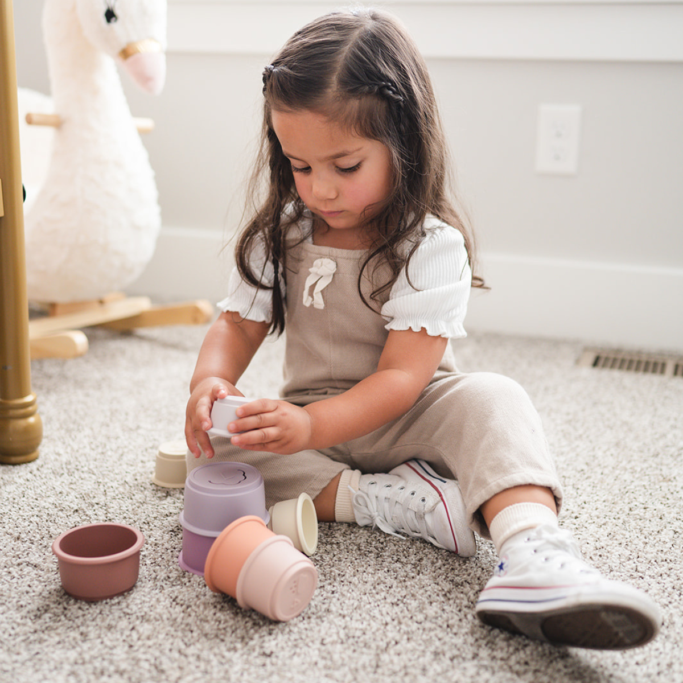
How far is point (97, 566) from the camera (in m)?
0.630
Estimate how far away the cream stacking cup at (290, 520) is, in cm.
71.6
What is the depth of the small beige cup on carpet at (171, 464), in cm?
85.0
